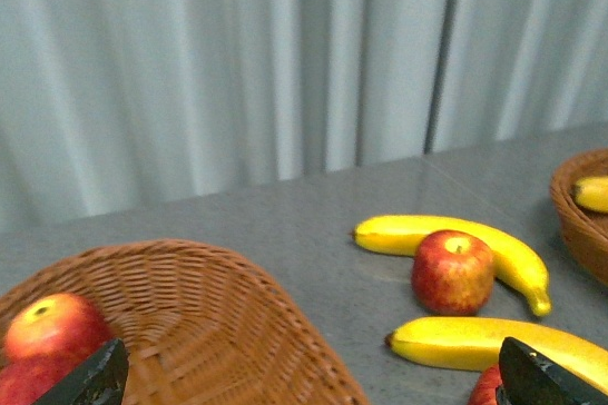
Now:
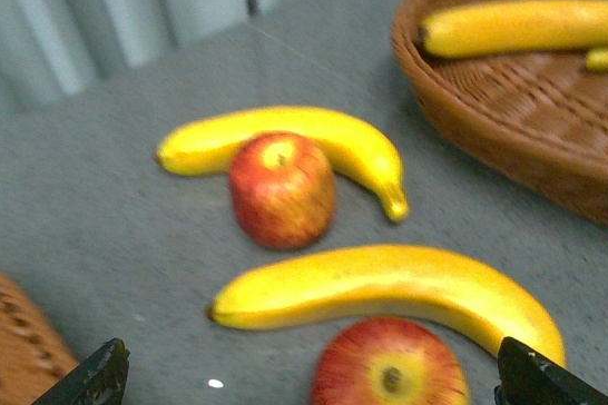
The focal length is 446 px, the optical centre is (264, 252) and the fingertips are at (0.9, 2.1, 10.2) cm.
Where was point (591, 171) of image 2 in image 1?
out of view
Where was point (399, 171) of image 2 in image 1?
[545, 281]
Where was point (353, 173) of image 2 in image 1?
[504, 276]
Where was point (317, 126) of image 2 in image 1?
[483, 236]
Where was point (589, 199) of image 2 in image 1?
out of view
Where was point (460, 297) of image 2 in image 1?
[591, 373]
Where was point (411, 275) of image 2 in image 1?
[551, 348]
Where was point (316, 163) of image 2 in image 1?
[487, 255]
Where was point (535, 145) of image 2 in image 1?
out of view
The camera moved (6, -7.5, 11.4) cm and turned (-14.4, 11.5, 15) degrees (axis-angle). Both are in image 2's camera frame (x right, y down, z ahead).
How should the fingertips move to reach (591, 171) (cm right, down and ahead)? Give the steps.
Match in image 1: out of view, so can't triangulate
Depth ≈ 24.6 cm
Right of the camera ≈ 18.3 cm
Down from the camera ≈ -4.5 cm
From the fingertips = (right, down, depth) - fingertips = (18.3, -4.5, 24.6) - (0.9, 2.1, 10.2) = (17.4, -6.6, 14.4) cm
Would closing now pinch that exact spot? no
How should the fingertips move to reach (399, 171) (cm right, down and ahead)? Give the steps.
Match in image 1: (545, 281)
Lens distortion: small
Without the rotation = (545, 281) rotated by (14.4, -11.5, -15) degrees = (424, 113)
Shift in y = 113 - 171 = -58 px
Pixels from centre = 113 - 252 = -139 px
Depth = (focal length * move down - pixels from centre * move ahead) / shift = (446 * (-7.5) - (-139) * 11.4) / (-58) = (-3345 - (-1584.6)) / (-58) = -1760.4 / (-58) = 30.4 cm
Right of the camera = (x - centre x) * depth / focal length = (399 - 264) * 30.4 / 446 = 9.2 cm
Down from the camera = (y - centre y) * depth / focal length = (171 - 252) * 30.4 / 446 = -5.5 cm
From the fingertips = (right, down, depth) - fingertips = (9.2, -5.5, 30.4) - (0.9, 2.1, 10.2) = (8.3, -7.6, 20.2) cm
Would closing now pinch that exact spot? no
